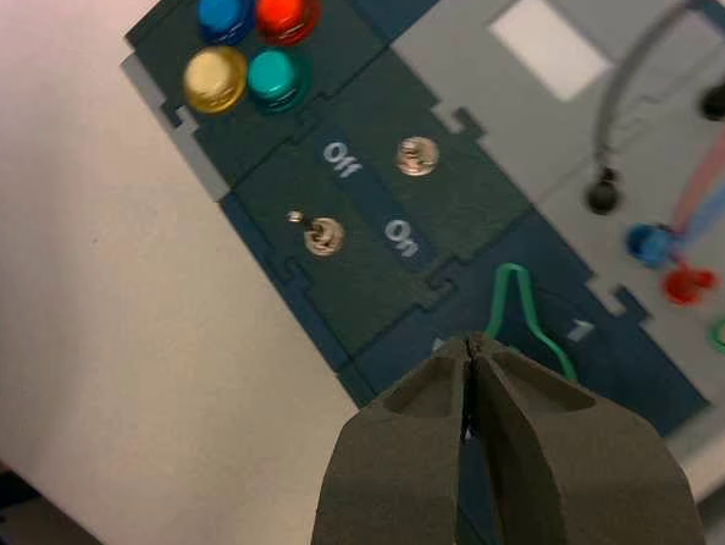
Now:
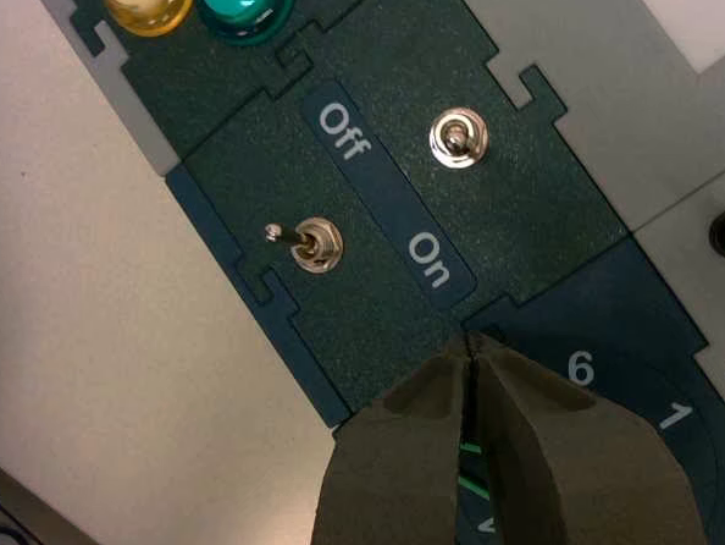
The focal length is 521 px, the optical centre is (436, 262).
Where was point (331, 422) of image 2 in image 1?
[336, 366]
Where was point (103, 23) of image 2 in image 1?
[182, 107]
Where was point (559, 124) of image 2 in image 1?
[481, 141]
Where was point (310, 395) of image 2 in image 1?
[320, 347]
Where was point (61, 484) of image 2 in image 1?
[100, 507]
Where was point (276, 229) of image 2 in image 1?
[297, 214]
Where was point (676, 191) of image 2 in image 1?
[560, 175]
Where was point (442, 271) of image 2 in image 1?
[411, 245]
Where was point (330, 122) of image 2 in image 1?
[332, 155]
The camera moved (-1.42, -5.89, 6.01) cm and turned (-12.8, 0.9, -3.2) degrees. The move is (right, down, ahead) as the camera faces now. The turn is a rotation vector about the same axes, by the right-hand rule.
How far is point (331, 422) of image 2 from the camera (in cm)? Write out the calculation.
Same point in image 1: (336, 366)
Lens distortion: small
With the camera's turn undone = (336, 366) rotated by (12.8, -0.9, 3.2) degrees = (327, 243)
Shift in y = 243 - 422 = -179 px
Pixels from centre = 243 - 262 = -19 px
Depth = (focal length · move down - pixels from centre · move ahead) / shift = (521 · (-5.89) - (-19) · 6.01) / (-179) = (-3068.69 - (-114.19)) / (-179) = -2954.5 / (-179) = 16.5 cm
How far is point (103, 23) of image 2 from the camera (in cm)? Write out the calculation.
Same point in image 1: (182, 107)
Lens distortion: small
With the camera's turn undone = (182, 107) rotated by (12.8, -0.9, 3.2) degrees = (158, -50)
Shift in y = -50 - 23 = -73 px
Pixels from centre = -50 - 262 = -312 px
Depth = (focal length · move down - pixels from centre · move ahead) / shift = (521 · (-5.89) - (-312) · 6.01) / (-73) = (-3068.69 - (-1875.12)) / (-73) = -1193.57 / (-73) = 16.4 cm
